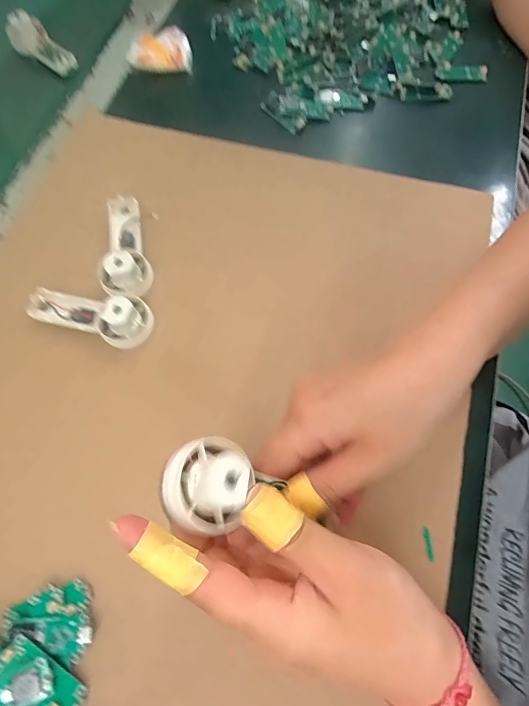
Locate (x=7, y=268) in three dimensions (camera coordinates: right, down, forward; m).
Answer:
(-0.216, -0.071, 0.348)

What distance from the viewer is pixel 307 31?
0.441 metres

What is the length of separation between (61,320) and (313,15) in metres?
0.412

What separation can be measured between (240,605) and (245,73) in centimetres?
48.0

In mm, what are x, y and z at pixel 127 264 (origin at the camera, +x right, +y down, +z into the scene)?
(-103, -66, 309)

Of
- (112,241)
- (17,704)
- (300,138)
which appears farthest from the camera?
(300,138)

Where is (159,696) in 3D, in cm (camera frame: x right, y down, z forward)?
(-6.0, 19.4, 23.3)

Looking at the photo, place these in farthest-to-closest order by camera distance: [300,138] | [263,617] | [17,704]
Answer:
[300,138]
[17,704]
[263,617]

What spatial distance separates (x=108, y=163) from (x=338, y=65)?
25.3 cm

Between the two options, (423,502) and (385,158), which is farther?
(385,158)

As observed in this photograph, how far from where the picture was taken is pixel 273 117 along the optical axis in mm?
407

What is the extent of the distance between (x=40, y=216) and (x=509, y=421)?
1.644ft

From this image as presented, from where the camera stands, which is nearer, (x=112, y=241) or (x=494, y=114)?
(x=112, y=241)

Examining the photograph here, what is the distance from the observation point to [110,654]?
238mm

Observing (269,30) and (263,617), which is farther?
(269,30)

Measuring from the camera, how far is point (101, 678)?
0.766 feet

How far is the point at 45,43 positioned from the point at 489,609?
67.8 cm

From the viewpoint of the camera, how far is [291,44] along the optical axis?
43.9 cm

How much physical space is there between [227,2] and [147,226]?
0.329 metres

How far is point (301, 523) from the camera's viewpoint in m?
0.178

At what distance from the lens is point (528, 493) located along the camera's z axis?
0.987 feet

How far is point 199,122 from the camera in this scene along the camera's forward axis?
0.419m

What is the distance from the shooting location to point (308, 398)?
206 mm
